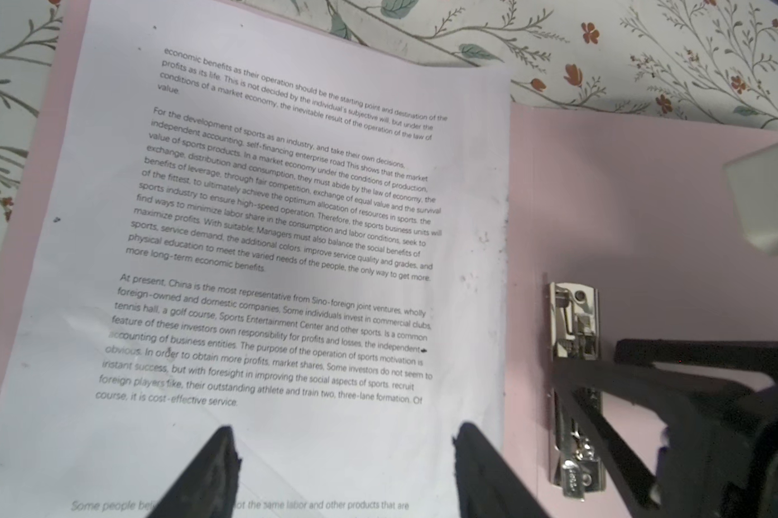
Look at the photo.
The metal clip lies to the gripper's right.
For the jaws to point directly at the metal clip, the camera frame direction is down.
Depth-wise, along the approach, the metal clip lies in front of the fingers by 6 cm.
